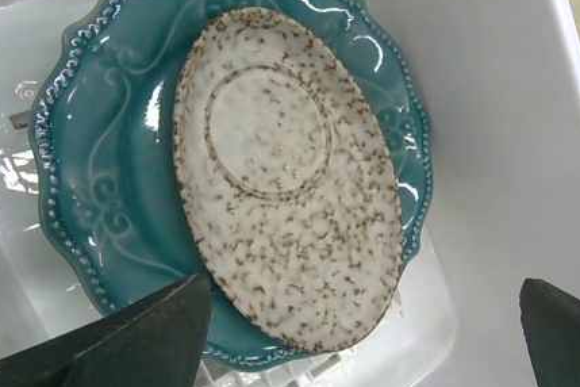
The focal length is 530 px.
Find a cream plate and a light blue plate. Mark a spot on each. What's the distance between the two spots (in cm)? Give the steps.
Cream plate: pixel (288, 186), depth ≈ 26.6 cm
Light blue plate: pixel (102, 129), depth ≈ 22.6 cm
Difference in the image plane ≈ 7.7 cm
Depth difference = 26.6 − 22.6 = 4.0 cm
Straight-line distance = √(difference in the image plane² + depth difference²) = √(7.7² + 4.0²) = 8.7 cm
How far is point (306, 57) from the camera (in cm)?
27.1
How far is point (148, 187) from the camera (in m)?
0.24
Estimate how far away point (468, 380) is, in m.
0.36
